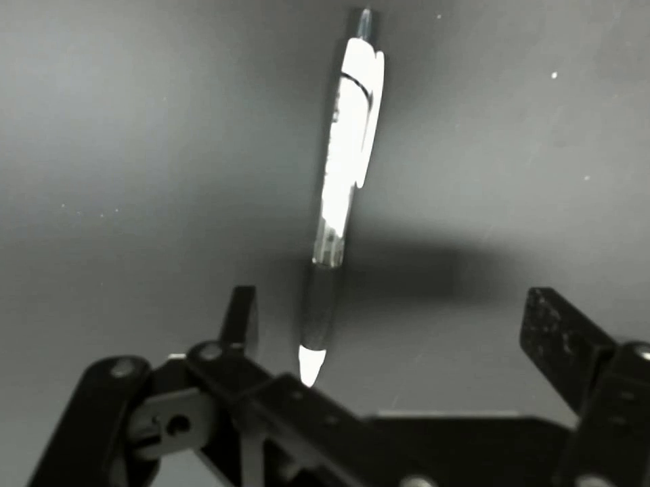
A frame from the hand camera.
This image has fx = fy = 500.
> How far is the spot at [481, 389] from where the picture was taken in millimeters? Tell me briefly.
215 millimeters, roughly.
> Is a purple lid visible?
Nope.
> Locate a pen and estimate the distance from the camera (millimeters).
[341, 148], 177 millimeters
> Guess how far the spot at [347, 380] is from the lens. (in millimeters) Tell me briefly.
It's roughly 213 millimeters from the lens.
